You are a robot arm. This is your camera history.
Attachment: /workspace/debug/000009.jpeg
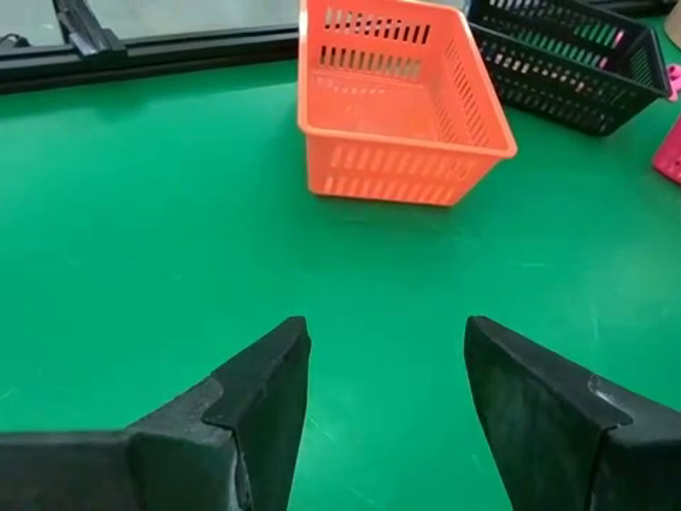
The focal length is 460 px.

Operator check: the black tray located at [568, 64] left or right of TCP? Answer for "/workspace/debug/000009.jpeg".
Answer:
Right
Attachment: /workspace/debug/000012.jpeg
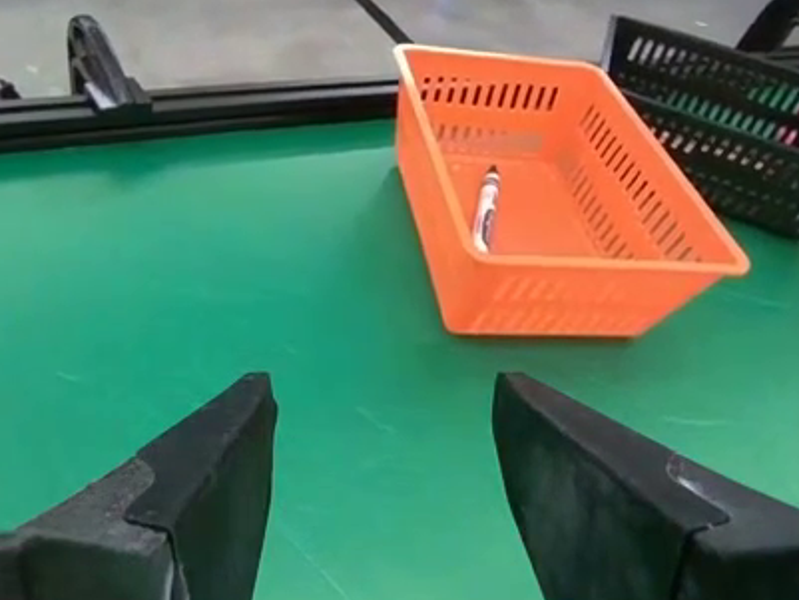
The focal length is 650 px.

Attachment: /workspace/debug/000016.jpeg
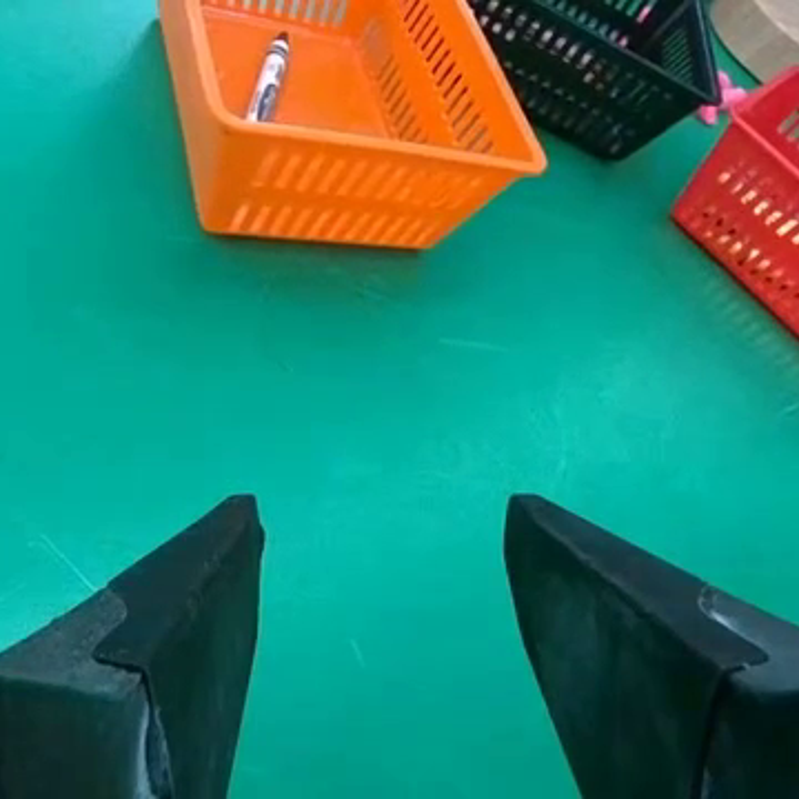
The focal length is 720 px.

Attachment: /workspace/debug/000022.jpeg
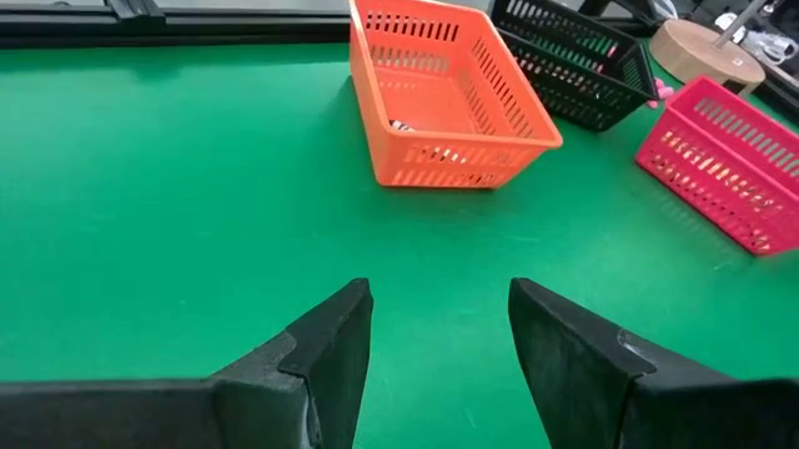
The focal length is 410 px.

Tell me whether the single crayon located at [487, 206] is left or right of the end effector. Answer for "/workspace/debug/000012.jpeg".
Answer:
Right
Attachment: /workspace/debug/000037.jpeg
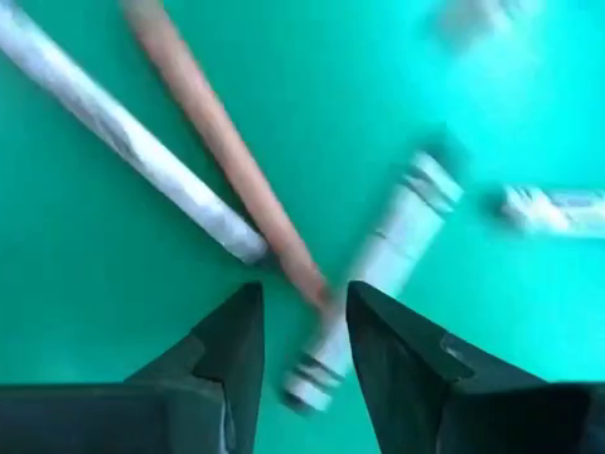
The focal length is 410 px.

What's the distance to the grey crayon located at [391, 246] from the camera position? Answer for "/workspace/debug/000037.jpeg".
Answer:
~11.6 cm
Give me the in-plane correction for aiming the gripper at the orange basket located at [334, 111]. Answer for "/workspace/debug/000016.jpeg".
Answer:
0.4 cm to the left, 6.8 cm up
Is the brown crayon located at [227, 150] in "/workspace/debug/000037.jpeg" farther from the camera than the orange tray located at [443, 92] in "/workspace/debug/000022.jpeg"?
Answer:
No
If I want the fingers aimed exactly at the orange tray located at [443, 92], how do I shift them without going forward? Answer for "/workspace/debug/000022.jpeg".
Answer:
2.3 cm to the right, 4.6 cm up
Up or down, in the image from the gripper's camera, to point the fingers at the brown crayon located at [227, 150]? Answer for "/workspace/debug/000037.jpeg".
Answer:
Up
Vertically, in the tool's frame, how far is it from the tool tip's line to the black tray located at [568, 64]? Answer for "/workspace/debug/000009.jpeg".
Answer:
7.4 cm up
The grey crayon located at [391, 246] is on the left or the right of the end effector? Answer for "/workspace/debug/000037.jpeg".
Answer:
Right
